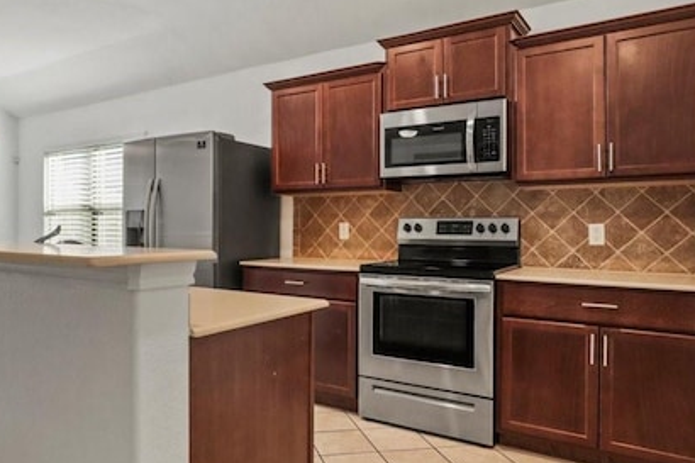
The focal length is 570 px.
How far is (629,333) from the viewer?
271cm

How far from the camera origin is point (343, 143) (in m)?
3.76

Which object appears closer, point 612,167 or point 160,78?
point 612,167

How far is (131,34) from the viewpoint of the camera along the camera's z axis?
14.6 ft

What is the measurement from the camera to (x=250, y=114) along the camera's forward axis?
4551 millimetres

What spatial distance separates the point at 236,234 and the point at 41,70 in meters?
3.02

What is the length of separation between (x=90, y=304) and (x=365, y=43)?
3262 millimetres

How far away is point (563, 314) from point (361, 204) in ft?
5.37

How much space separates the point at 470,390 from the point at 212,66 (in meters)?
3.22

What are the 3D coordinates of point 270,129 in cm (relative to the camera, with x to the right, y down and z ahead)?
(-62, -80, 441)

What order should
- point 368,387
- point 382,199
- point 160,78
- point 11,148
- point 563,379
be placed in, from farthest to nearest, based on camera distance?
point 11,148 > point 160,78 > point 382,199 > point 368,387 > point 563,379

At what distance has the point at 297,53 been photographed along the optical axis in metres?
4.29

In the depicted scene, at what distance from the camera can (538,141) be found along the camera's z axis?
3177 millimetres

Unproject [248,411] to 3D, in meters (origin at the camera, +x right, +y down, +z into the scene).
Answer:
(-0.27, 0.49, 1.54)

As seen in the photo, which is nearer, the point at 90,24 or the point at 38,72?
the point at 90,24

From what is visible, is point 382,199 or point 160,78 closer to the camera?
point 382,199

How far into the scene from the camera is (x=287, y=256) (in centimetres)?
430

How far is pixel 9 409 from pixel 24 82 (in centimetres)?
505

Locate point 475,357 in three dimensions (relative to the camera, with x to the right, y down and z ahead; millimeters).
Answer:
(642, 644, 3045)

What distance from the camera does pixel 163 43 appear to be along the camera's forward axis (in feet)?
14.7

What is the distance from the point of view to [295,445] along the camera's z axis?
177 cm

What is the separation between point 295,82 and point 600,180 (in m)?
1.99

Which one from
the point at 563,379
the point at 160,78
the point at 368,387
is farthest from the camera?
the point at 160,78
